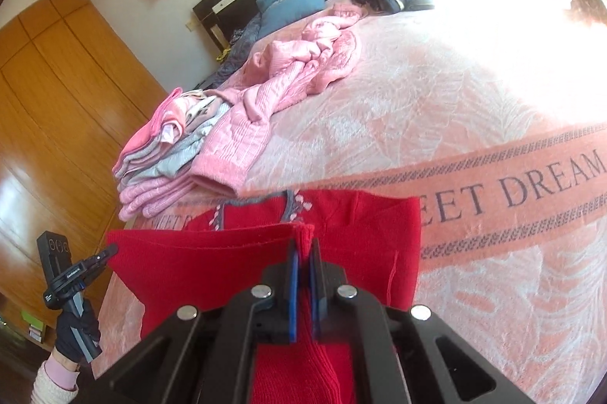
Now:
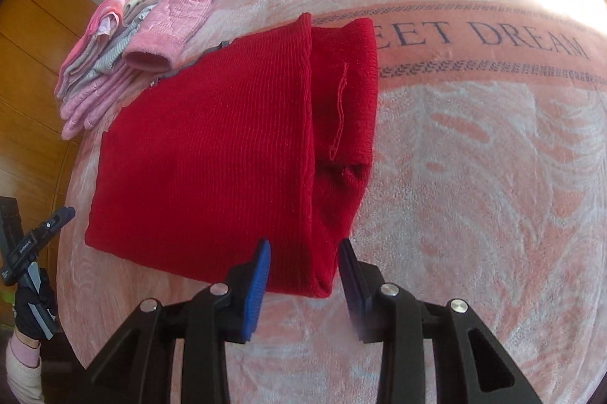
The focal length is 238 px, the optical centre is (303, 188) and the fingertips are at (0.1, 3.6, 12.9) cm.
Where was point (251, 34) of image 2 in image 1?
[315, 188]
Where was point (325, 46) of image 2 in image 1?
[379, 225]
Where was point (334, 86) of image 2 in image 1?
[386, 276]
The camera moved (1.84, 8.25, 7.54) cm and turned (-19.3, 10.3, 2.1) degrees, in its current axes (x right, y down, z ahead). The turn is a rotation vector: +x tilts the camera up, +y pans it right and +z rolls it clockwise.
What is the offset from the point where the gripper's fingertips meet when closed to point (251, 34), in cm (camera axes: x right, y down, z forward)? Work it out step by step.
In image 1: (315, 188)
Lens distortion: too large to triangulate
Estimated depth ≈ 24.9 cm
Right of the camera ≈ -6.5 cm
Down from the camera ≈ -19.3 cm
Offset = (right, down, depth) - fingertips = (-6.5, -19.3, 24.9) - (0.1, 3.6, 12.9) = (-6.6, -22.9, 12.0) cm
Would the fingertips close on that exact spot? no
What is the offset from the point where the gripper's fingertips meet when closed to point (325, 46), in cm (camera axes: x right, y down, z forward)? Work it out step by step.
In image 1: (379, 225)
Lens distortion: too large to triangulate
Estimated depth ≈ 18.5 cm
Right of the camera ≈ 1.9 cm
Down from the camera ≈ -12.6 cm
Offset = (right, down, depth) - fingertips = (1.9, -12.6, 18.5) - (0.1, 3.6, 12.9) = (1.8, -16.2, 5.6) cm
Would the fingertips close on that exact spot? no
